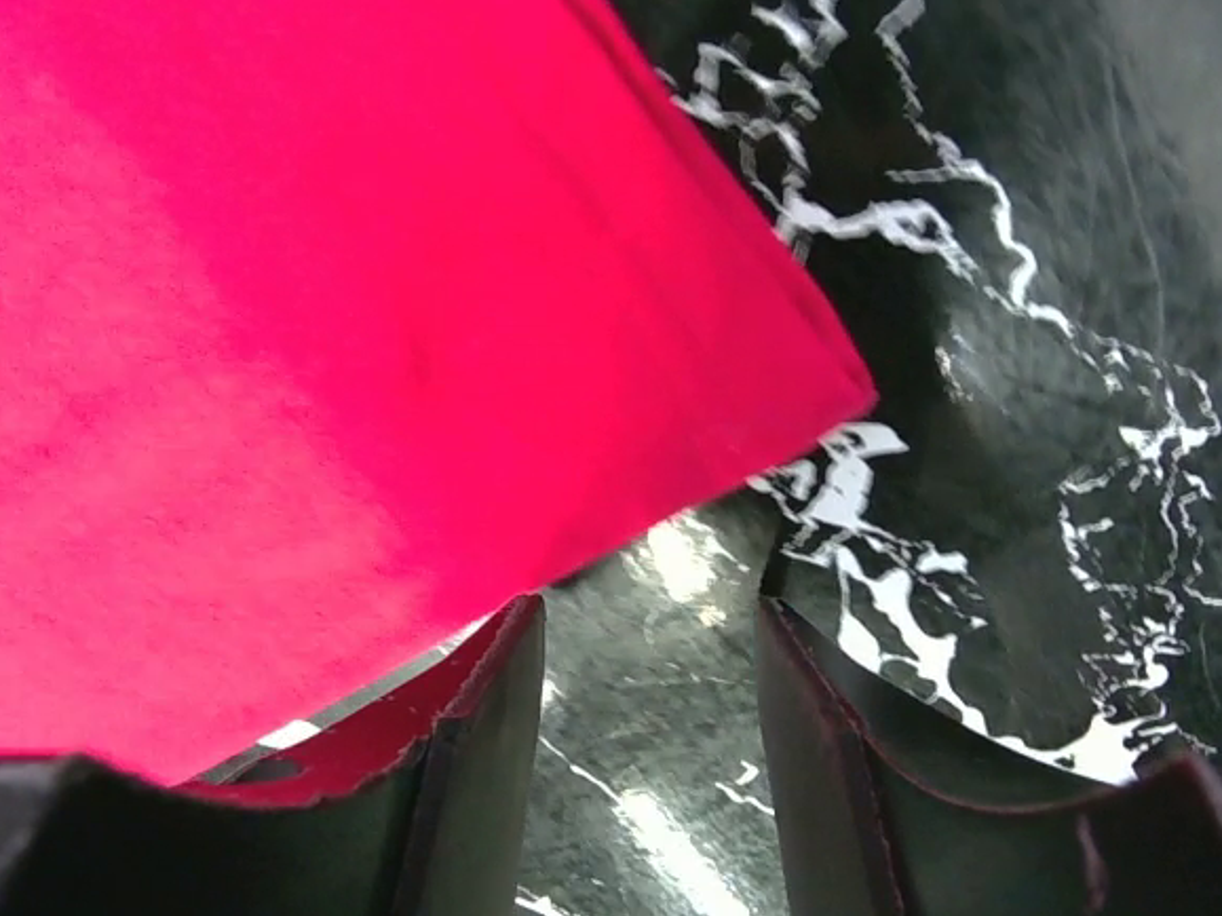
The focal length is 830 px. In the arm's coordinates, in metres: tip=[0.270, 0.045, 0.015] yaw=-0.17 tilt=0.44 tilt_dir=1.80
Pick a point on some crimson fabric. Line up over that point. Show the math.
Crimson fabric: at (378, 302)
Where the gripper would land: (653, 600)
Gap right in the picture ≈ -0.044 m
Gap up in the picture ≈ 0.055 m
Picture right, in the arm's axes = (cos(yaw), sin(yaw)) = (cos(-0.17), sin(-0.17)) = (0.986, -0.169)
Picture up, in the arm's axes = (-sin(yaw), cos(yaw)) = (0.169, 0.986)
Move = gap right · picture right + gap up · picture up = -0.044 · (0.986, -0.169) + 0.055 · (0.169, 0.986) = (-0.034, 0.062) m
New position = tip + move = (0.270, 0.045) + (-0.034, 0.062) = (0.236, 0.107) m
Length of the move = √((-0.034)² + 0.062²) = 0.071 m
Lined up to begin with (within 0.02 m)? 0.071 ≥ 0.02, so no
